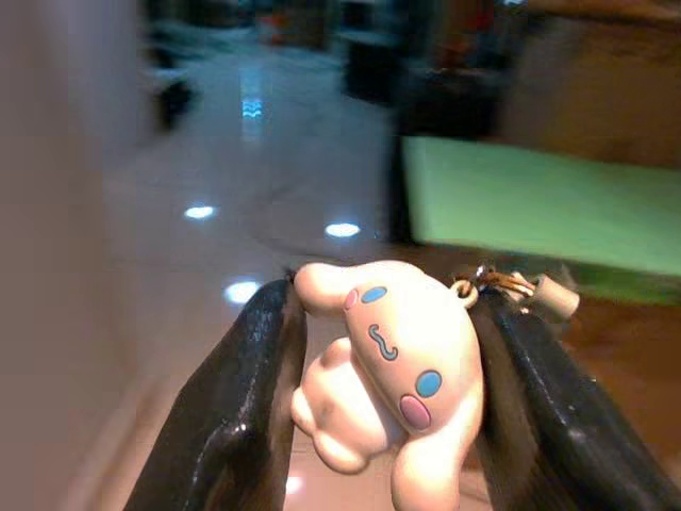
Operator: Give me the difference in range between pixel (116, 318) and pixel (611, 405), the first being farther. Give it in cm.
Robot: roughly 75.2 centimetres
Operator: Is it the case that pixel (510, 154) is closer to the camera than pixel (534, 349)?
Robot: no
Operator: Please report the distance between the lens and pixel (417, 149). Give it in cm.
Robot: roughly 84.3 centimetres
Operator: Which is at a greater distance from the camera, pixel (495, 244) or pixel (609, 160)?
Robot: pixel (609, 160)
